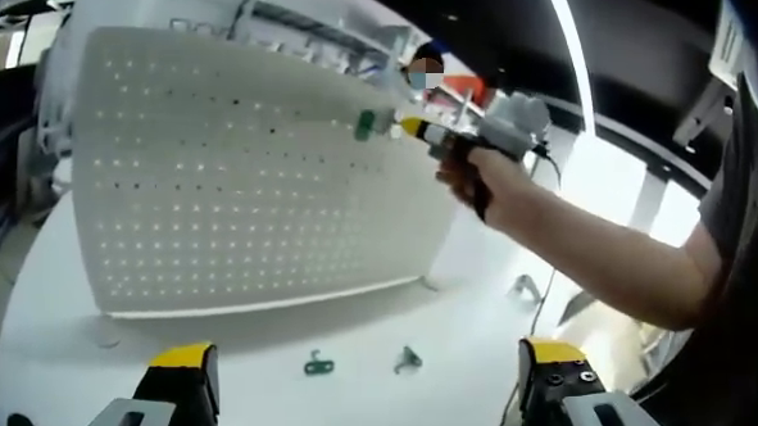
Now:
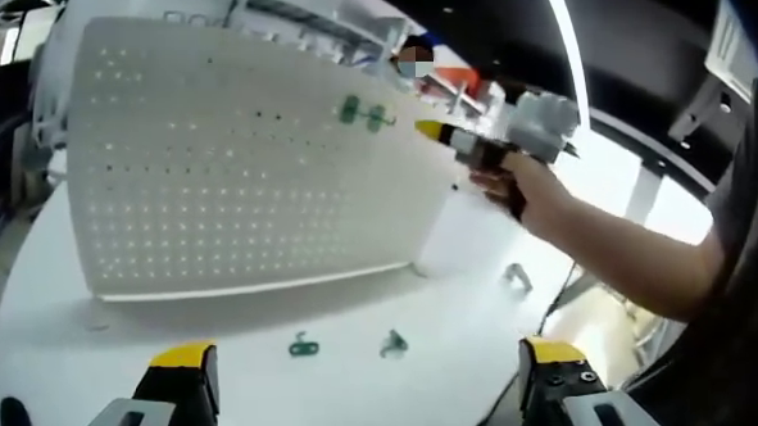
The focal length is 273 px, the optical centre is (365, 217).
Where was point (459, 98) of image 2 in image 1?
[465, 106]
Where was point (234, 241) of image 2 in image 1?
[246, 259]
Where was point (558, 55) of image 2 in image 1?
[562, 61]
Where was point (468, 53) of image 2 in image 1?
[473, 60]
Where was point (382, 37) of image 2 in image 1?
[388, 46]
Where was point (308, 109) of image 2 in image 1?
[322, 124]
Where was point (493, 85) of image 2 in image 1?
[498, 93]
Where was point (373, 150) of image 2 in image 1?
[387, 165]
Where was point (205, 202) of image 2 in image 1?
[217, 219]
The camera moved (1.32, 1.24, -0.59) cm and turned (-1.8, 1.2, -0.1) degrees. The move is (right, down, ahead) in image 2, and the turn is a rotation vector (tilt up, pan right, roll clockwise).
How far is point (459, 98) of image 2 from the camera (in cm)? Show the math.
In image 1: (465, 106)
Lens distortion: too large to triangulate
Depth ≈ 348.1 cm
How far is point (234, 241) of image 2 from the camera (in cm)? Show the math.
In image 1: (246, 259)
Lens distortion: too large to triangulate
Depth ≈ 35.9 cm
